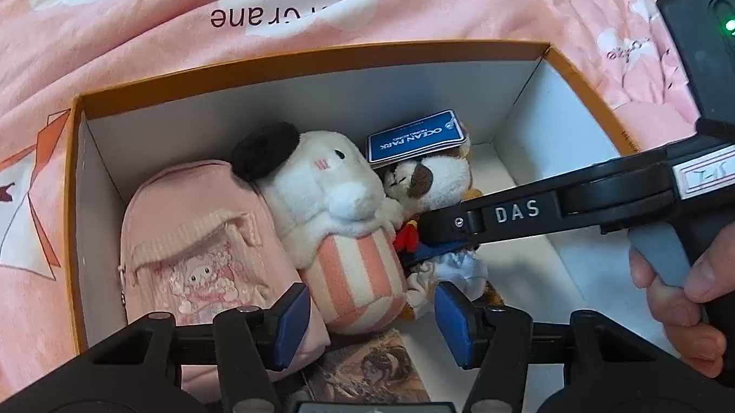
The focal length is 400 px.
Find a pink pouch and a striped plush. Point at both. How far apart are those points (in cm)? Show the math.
Pink pouch: at (202, 250), depth ≈ 16.2 cm
Striped plush: at (355, 279), depth ≈ 17.8 cm
Offset in the image plane ≈ 6.8 cm
Depth offset = 17.8 − 16.2 = 1.6 cm
Total distance = √(offset in the image plane² + depth offset²) = √(6.8² + 1.6²) = 7.0 cm
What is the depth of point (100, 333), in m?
0.11
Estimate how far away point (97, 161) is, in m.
0.16
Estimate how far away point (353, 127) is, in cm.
23.1
